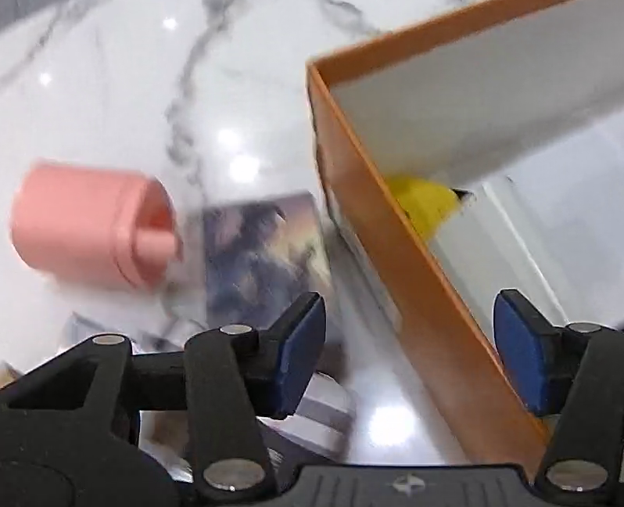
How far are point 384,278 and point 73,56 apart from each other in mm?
305

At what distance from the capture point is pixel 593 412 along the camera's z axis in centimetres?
7.4

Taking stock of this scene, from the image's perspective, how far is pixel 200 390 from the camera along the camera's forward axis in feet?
0.29

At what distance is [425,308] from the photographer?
0.606 feet

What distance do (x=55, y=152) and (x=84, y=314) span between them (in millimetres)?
118

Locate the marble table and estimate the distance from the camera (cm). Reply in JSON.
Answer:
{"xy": [109, 82], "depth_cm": 37.4}

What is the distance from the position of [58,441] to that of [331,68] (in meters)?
0.17

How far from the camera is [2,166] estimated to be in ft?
1.15

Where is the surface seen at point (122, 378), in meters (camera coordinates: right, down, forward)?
(-0.031, 0.020, 0.089)

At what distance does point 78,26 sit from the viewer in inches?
16.11

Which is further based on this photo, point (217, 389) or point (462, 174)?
point (462, 174)

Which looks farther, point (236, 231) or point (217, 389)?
point (236, 231)

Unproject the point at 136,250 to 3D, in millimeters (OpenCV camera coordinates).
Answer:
(-81, 0, 262)

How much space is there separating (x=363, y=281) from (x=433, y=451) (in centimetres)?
9.0

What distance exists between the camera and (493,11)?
0.21 meters

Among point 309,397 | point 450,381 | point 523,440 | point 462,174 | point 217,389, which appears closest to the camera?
point 217,389

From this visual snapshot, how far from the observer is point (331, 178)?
243mm

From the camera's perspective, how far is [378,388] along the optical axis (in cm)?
26.3
